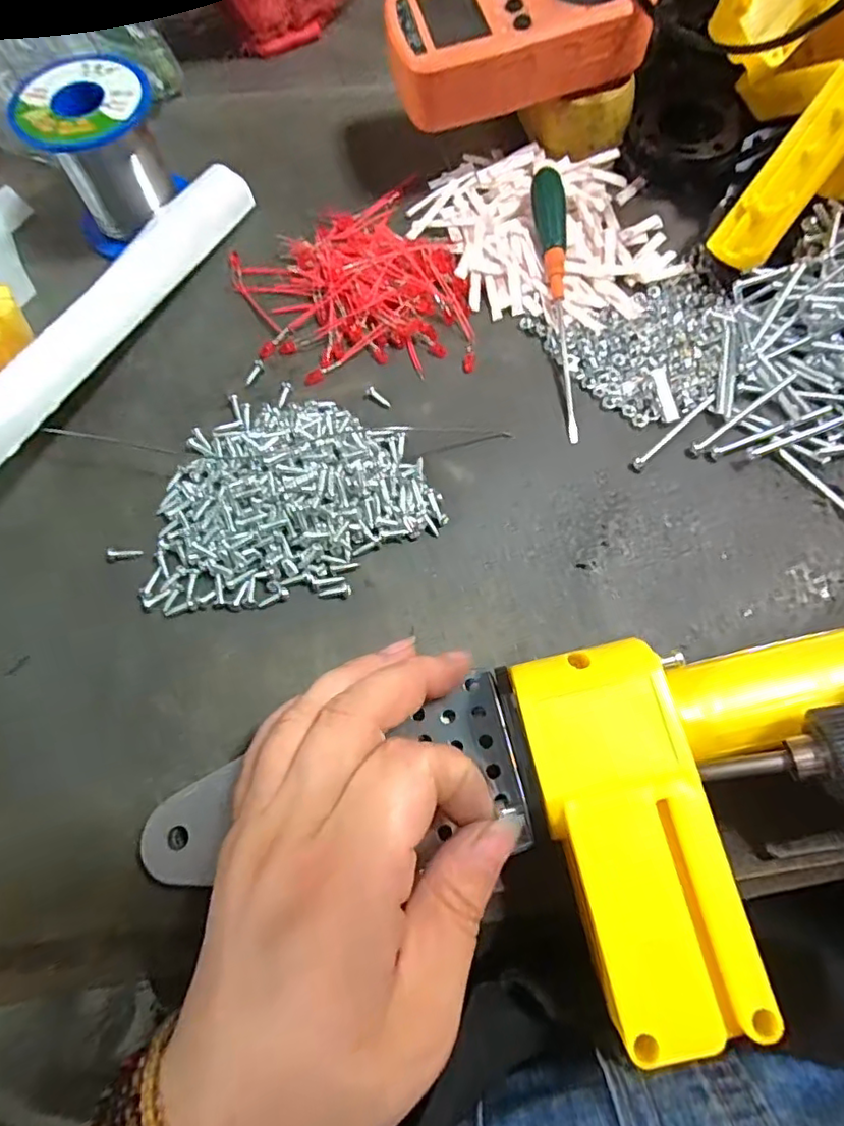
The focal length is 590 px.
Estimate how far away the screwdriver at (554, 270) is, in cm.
29.4
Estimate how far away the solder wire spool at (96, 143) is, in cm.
30.6
